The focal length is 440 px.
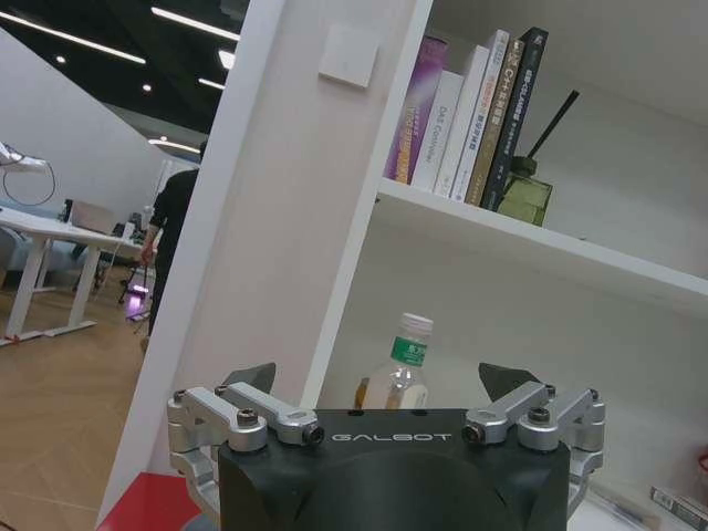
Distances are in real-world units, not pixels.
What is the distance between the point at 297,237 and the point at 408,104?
28.9 cm

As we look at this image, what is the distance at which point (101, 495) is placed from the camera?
151.7 centimetres

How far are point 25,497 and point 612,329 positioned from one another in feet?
5.87

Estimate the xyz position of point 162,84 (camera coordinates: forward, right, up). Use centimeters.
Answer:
(585.0, -260.2, 252.8)

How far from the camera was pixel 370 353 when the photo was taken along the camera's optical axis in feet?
2.42

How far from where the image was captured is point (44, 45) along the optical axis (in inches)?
215.37

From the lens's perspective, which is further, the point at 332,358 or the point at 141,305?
the point at 141,305

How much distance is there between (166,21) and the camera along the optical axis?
6085mm

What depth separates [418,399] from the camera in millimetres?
510

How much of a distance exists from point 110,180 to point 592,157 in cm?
591.8

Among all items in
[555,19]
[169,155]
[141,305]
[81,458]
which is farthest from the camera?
[169,155]

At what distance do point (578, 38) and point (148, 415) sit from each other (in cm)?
88.8

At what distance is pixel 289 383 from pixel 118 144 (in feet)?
18.61

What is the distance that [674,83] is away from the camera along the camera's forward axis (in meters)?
0.69

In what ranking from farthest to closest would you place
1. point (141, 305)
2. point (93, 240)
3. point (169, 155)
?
1. point (169, 155)
2. point (141, 305)
3. point (93, 240)

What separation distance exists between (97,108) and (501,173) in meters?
5.83

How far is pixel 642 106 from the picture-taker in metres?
0.77

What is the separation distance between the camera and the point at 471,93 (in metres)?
0.55

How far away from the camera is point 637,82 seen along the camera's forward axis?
71.5 cm

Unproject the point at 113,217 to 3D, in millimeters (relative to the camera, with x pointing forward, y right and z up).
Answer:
(3934, -2189, 495)

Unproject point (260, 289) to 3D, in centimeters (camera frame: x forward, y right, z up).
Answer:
(72.8, -15.7, -2.9)

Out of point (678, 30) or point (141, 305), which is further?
point (141, 305)

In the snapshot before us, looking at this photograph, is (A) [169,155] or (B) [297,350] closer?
(B) [297,350]
